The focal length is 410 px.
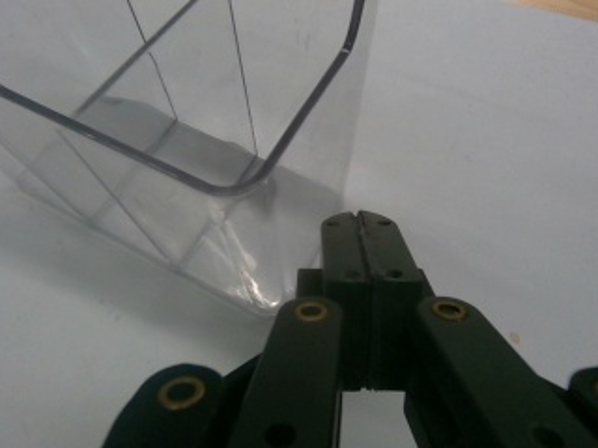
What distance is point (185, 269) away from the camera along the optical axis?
0.148 metres

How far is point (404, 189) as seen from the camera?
0.172 metres

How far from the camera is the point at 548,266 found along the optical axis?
0.512 feet

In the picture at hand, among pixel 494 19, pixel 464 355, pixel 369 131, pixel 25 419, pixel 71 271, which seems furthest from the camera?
pixel 494 19

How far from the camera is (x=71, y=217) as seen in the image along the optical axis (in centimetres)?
16.7

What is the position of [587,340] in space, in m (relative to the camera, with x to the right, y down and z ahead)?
(0.106, 0.043, 0.143)

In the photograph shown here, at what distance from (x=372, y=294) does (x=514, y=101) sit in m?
0.166

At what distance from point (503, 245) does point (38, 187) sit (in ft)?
0.604

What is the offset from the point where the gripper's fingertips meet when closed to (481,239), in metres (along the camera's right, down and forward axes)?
(0.060, 0.000, 0.050)

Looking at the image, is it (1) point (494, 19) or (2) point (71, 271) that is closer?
(2) point (71, 271)

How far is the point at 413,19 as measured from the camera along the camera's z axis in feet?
0.725

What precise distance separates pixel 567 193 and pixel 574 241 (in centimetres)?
2.3

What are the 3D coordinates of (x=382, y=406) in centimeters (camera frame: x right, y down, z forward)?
(2.8, 6.1, 13.5)

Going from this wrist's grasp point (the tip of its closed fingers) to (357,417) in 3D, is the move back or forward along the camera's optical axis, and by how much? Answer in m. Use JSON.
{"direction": "forward", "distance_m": 0.022}

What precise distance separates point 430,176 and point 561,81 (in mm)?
95

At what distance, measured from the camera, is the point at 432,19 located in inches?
8.69

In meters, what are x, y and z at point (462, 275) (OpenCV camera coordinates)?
(0.064, 0.020, 0.155)

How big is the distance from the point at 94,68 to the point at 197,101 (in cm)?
5.8

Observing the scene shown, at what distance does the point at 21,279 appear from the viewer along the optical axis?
157 millimetres

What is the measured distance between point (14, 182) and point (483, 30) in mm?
240

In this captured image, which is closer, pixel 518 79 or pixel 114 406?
pixel 114 406

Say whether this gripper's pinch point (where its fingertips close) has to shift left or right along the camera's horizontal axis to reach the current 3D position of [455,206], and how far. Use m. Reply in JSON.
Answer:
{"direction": "right", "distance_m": 0.052}

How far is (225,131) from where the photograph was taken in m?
0.188

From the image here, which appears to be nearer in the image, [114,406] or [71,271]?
[114,406]

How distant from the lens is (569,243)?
0.525 feet

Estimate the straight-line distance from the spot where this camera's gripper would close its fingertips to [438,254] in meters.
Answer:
0.063

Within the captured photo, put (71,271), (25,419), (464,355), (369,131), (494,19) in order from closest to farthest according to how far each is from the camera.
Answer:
(464,355) → (25,419) → (71,271) → (369,131) → (494,19)
